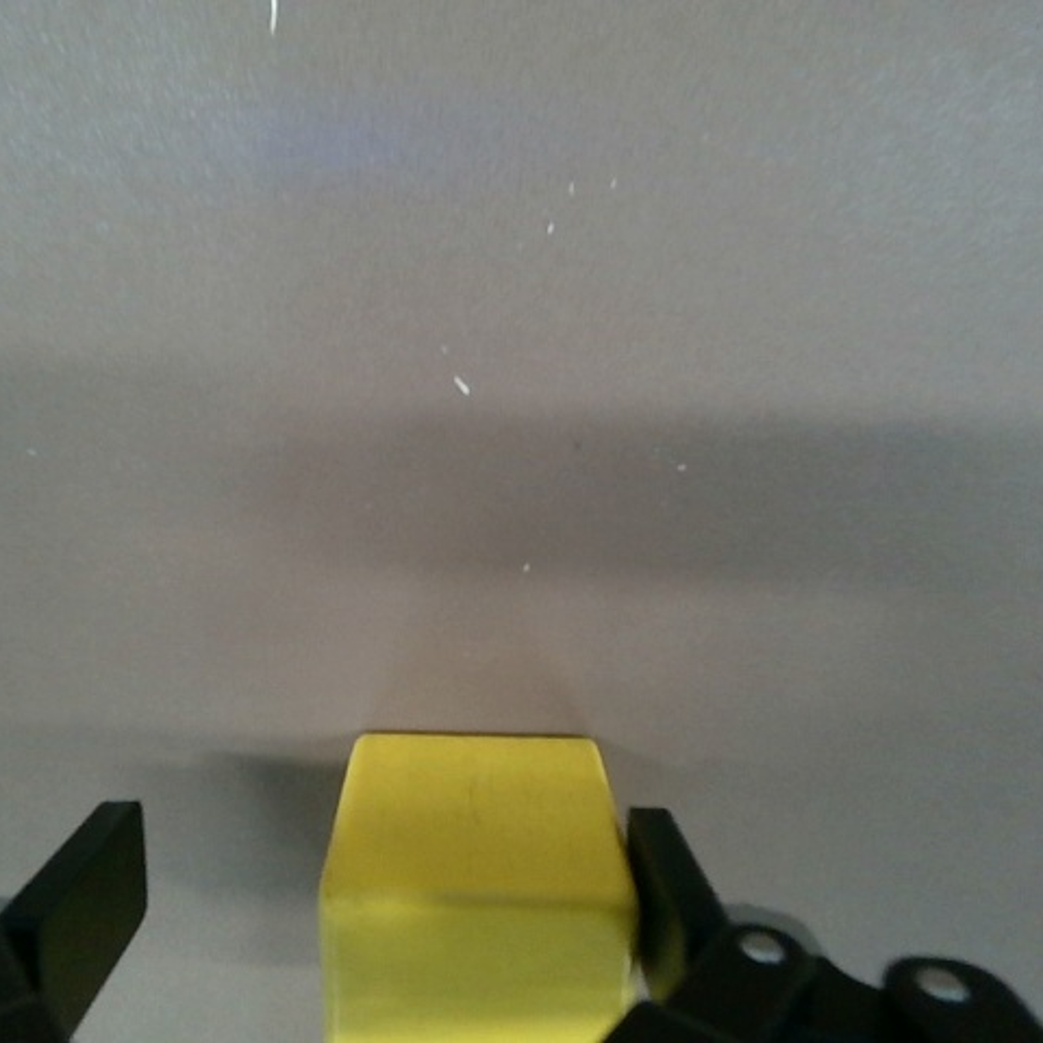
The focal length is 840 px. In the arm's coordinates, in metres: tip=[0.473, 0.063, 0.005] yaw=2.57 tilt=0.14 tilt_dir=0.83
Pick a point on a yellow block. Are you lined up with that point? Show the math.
Yellow block: at (476, 881)
Spot straight below the gripper: (393, 830)
Gap right in the image ≈ 0.016 m
Gap up in the image ≈ 0.014 m, after correcting for the viewing angle (in raw pixels, the point is below the landing spot)
Image right, in the arm's axes = (cos(yaw), sin(yaw)) = (cos(2.57), sin(2.57)) = (-0.841, 0.541)
Image up, in the arm's axes = (-sin(yaw), cos(yaw)) = (-0.541, -0.841)
Move = gap right × image right + gap up × image up = 0.016 × (-0.841, 0.541) + 0.014 × (-0.541, -0.841) = (-0.021, -0.003) m
Target = tip + move = (0.473, 0.063) + (-0.021, -0.003) = (0.452, 0.060) m
Distance to move = √((-0.021)² + (-0.003)²) = 0.021 m
Lined up (within 0.02 m)? 0.021 ≥ 0.02, so no
